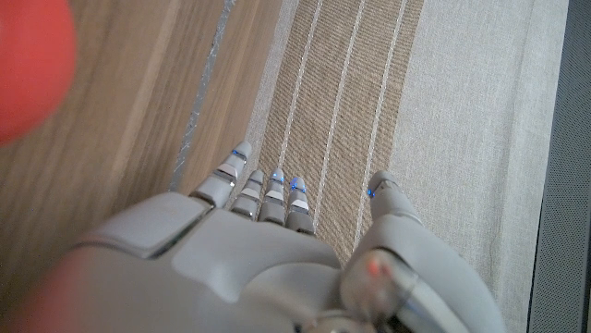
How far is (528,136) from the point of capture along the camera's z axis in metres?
0.577

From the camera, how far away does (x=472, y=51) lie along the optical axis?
1.891 ft

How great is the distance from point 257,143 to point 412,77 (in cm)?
44.4

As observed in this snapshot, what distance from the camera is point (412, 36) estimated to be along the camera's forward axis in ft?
1.838

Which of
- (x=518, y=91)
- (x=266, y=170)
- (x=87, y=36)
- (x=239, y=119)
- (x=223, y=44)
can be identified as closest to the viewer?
(x=87, y=36)

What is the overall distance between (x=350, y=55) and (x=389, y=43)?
0.376 feet

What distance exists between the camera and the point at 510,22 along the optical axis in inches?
23.47

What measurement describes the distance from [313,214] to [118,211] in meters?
0.389

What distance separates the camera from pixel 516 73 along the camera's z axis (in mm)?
587

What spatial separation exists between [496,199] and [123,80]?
0.777 metres

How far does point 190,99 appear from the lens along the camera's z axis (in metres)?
0.216

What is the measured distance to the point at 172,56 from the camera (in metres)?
0.172

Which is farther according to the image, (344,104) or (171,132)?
(344,104)

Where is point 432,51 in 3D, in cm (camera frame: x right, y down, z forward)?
(36.6, -31.0, 56.3)

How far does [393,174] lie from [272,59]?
0.409 m

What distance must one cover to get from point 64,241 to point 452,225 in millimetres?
681

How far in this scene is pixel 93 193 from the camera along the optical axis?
131 mm

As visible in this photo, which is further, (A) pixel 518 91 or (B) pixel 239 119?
(A) pixel 518 91

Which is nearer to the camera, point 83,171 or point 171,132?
point 83,171

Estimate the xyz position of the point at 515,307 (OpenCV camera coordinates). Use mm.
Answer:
(564, 321, 534)

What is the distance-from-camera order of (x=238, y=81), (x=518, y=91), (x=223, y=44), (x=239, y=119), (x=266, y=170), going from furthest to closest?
(x=518, y=91), (x=266, y=170), (x=239, y=119), (x=238, y=81), (x=223, y=44)

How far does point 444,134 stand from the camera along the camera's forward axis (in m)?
0.549

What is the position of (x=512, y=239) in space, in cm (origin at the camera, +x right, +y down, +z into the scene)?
(57.2, 16.1, 54.9)
